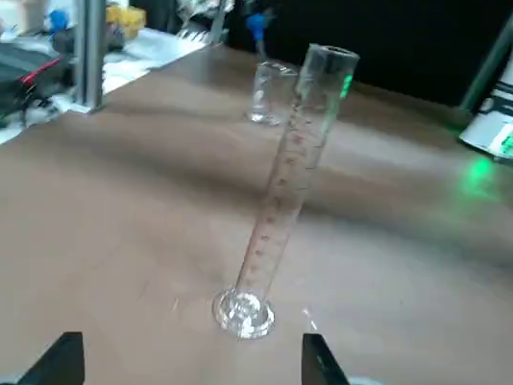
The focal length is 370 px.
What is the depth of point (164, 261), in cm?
39.8
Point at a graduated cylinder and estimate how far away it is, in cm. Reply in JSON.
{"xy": [283, 198], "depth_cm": 27.6}
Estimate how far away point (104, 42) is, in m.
0.66
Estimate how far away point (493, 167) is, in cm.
95.9
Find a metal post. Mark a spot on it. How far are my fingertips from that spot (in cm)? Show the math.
Where the fingertips would meet: pixel (195, 338), depth ≈ 15.6 cm
Metal post: pixel (89, 40), depth ≈ 64.1 cm
Forward = object depth - fingertip depth = 64.1 - 15.6 = 48.5 cm
Right of the fingertips ≈ -20.9 cm
Down from the fingertips ≈ -35.7 cm
Straight-line distance = √(forward² + right² + down²) = √(48.5² + (-20.9)² + (-35.7)²) = 63.7 cm
